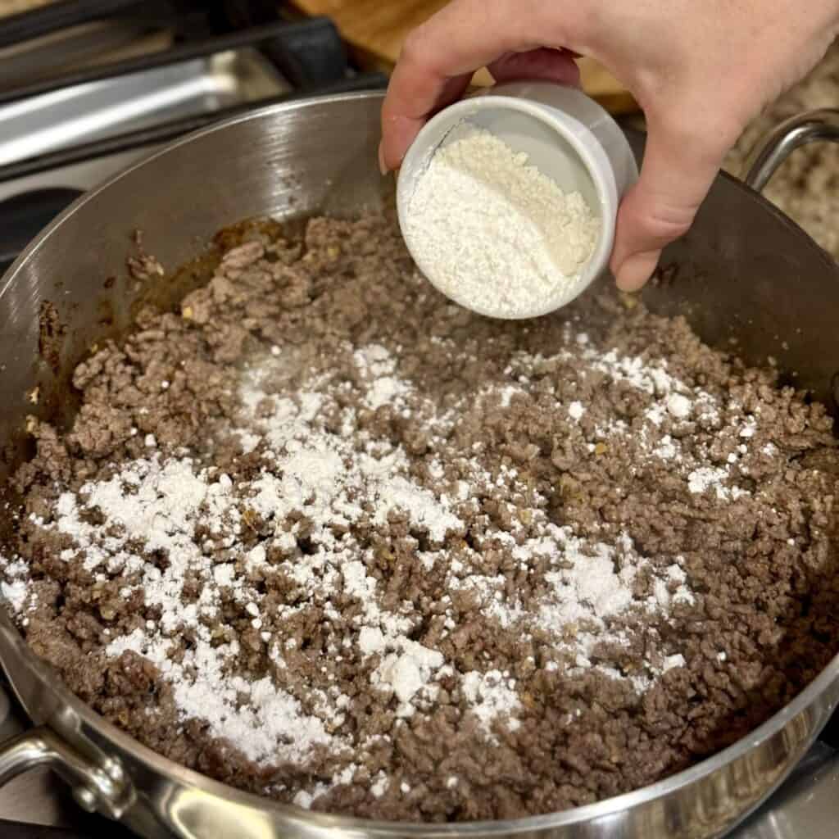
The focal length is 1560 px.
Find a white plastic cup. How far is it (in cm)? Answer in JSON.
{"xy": [549, 148], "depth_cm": 47.3}
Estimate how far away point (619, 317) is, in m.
0.55
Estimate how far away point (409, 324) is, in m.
0.55
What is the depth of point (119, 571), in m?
0.48
